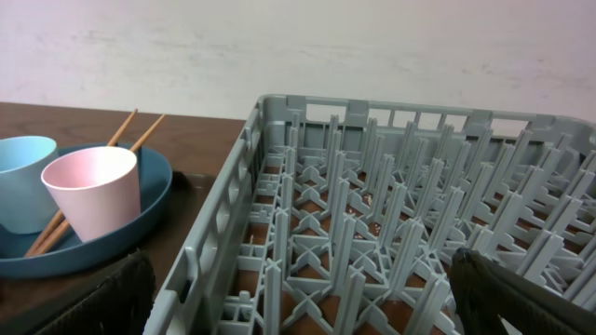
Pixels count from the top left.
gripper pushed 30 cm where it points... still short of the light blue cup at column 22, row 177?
no
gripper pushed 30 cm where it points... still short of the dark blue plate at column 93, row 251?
no
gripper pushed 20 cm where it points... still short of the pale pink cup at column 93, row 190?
no
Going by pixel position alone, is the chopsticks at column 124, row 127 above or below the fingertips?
above
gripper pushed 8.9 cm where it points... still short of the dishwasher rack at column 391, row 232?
yes
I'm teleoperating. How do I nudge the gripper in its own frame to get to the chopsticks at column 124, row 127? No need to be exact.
left: 10 in, down: 2 in, forward: 13 in
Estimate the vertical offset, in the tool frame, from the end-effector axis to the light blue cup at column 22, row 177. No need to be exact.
down: 2 in
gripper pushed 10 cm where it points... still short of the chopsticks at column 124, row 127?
yes
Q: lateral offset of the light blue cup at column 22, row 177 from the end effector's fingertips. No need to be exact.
left: 10 in
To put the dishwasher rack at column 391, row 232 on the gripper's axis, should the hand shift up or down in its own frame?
down
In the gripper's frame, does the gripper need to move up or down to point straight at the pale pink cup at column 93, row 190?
down
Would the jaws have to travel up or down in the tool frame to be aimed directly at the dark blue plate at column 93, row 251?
down
